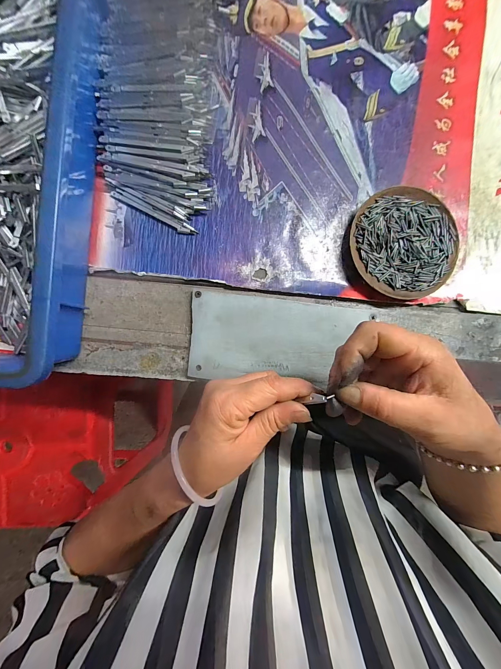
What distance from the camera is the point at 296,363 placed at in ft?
0.909

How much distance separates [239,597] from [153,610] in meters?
0.060

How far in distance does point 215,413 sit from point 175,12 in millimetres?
373

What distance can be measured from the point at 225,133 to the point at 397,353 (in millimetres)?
288

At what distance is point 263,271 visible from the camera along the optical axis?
0.934 feet

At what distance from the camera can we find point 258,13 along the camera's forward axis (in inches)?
11.24

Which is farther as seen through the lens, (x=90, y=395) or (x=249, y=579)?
(x=90, y=395)

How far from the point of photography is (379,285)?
275 mm

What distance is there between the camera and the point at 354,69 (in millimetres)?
289

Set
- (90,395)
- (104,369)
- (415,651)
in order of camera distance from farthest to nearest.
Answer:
(90,395) > (104,369) > (415,651)

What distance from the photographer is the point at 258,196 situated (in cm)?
28.7

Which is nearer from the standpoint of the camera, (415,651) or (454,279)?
(415,651)

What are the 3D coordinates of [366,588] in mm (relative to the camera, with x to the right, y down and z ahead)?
(87, 189, 194)

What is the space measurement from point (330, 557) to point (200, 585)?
4.23 inches

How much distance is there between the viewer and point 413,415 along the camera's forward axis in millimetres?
163

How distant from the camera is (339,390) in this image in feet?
0.600

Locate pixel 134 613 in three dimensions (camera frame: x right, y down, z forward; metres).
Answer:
(-0.075, 0.180, 0.168)

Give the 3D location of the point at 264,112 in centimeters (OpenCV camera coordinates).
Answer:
(1.5, -24.5, 28.7)

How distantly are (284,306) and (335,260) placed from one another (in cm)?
7.8

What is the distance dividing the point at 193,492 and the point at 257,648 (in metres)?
0.096

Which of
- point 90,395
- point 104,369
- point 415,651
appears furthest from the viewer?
point 90,395

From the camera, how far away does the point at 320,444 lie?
1.153 ft
